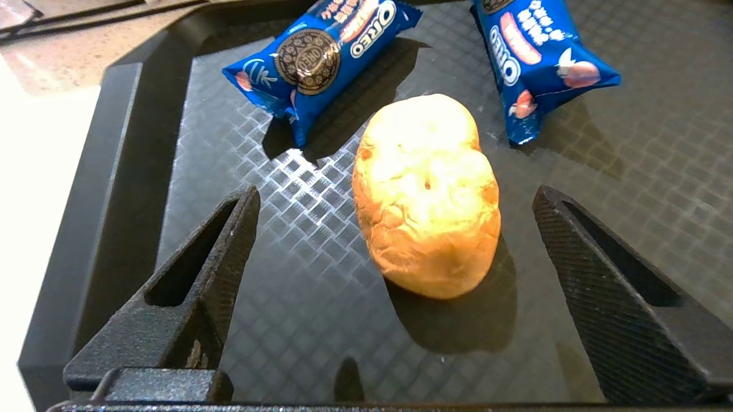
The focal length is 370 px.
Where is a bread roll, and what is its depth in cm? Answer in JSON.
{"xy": [427, 194], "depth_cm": 14.0}
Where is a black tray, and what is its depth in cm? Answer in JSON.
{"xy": [97, 171], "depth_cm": 19.4}
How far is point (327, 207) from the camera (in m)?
0.21
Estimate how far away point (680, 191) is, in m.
0.19
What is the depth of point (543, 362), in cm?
16.5
